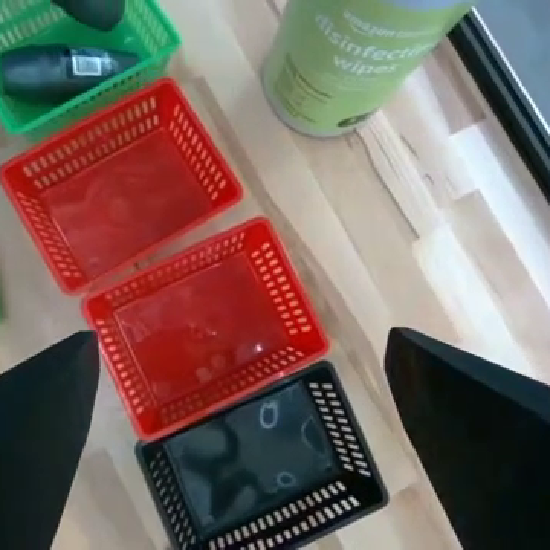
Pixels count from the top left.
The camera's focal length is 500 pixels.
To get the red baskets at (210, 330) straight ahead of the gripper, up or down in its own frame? down
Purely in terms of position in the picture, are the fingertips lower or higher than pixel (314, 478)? higher
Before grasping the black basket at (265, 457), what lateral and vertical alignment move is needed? right: 3.6 cm; down: 22.4 cm
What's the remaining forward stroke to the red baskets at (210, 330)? 27.5 cm
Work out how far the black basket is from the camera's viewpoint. 40.1 cm
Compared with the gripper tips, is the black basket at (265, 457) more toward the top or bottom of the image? bottom
